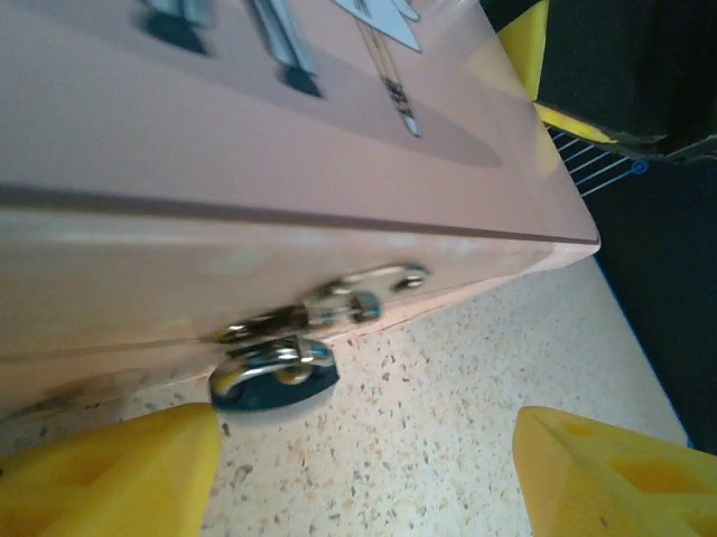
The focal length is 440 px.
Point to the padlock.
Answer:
(275, 375)

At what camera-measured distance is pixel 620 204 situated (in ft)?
1.928

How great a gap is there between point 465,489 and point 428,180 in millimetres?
147

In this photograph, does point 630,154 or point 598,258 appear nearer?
point 630,154

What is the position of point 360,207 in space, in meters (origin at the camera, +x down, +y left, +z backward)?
(-0.008, 0.000, -0.062)

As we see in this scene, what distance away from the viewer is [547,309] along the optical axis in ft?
1.120

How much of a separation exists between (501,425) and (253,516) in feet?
0.482

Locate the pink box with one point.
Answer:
(281, 147)

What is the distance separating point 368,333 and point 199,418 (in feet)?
0.310

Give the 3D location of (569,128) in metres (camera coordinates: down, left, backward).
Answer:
(-0.056, -0.085, -0.174)

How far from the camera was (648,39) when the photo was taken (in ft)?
0.481

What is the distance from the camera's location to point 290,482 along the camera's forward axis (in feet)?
0.401

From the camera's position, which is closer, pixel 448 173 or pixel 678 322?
pixel 448 173

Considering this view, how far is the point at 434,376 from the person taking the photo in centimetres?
19.4

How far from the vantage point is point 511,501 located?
0.645ft

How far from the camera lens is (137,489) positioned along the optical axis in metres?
0.063

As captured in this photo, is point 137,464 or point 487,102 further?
point 487,102

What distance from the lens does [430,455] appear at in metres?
0.170

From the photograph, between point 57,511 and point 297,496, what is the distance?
0.249 ft
